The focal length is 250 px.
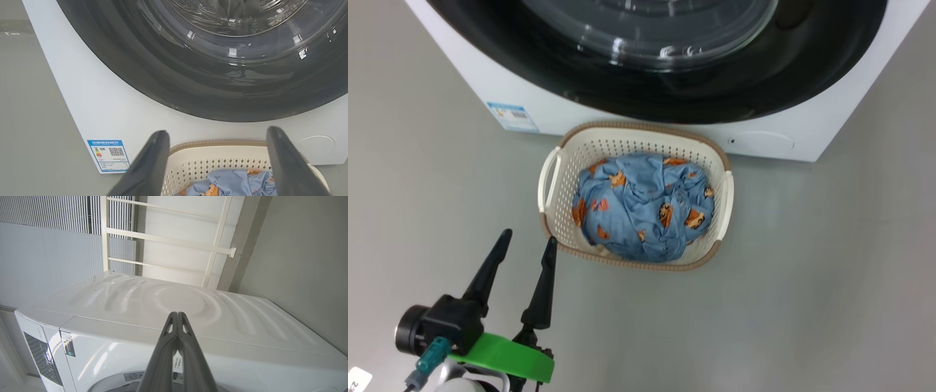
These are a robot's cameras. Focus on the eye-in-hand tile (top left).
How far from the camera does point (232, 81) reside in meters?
0.356

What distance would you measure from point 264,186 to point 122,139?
28.3 cm

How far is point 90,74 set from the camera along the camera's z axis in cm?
40.9

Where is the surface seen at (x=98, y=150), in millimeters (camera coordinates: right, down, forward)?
(-142, 101, 524)

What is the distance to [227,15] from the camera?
366 mm

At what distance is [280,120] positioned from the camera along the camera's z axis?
1.449 ft

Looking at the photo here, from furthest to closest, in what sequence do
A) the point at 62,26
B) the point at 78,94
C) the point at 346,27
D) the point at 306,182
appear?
the point at 78,94 > the point at 62,26 > the point at 346,27 > the point at 306,182

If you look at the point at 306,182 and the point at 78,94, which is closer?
the point at 306,182

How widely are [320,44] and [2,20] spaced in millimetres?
1222

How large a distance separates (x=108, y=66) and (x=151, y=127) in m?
0.154

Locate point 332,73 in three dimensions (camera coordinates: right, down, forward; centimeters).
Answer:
(22.5, -3.4, 32.2)

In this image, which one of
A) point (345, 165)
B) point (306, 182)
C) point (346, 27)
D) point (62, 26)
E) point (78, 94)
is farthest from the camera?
point (345, 165)

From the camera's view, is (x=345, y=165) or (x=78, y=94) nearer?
(x=78, y=94)

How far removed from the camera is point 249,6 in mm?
357

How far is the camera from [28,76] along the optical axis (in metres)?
0.908

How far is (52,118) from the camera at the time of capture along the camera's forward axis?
74.5 centimetres

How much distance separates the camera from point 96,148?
1.717ft

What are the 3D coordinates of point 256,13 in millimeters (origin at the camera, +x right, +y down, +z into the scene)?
(123, -128, 361)

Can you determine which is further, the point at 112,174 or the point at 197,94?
the point at 112,174

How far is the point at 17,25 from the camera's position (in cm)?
114.0

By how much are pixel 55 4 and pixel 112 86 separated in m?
0.136

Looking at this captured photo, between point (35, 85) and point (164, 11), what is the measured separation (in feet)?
2.222

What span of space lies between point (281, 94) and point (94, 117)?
0.319 m
